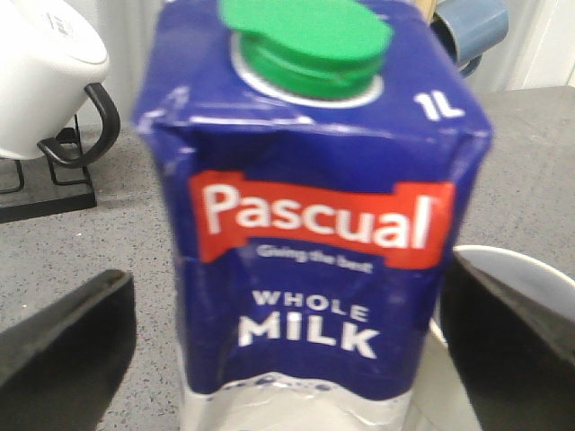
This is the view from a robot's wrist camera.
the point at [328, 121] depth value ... 3.1 in.
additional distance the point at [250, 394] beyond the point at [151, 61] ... 1.3 in.
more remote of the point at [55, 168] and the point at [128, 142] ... The point at [128, 142].
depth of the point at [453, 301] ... 3.9 in.
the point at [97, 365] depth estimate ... 3.3 in.
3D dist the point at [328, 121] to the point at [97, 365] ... 2.4 in.
